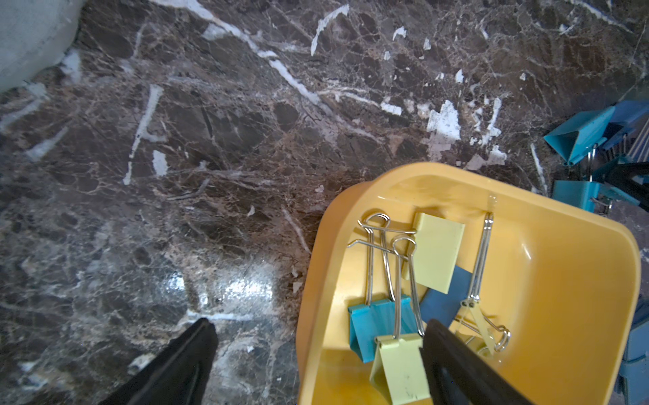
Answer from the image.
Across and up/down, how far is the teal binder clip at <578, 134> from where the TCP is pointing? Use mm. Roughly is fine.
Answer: right 238 and up 46
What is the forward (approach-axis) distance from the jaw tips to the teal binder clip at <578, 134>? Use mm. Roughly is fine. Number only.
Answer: 150
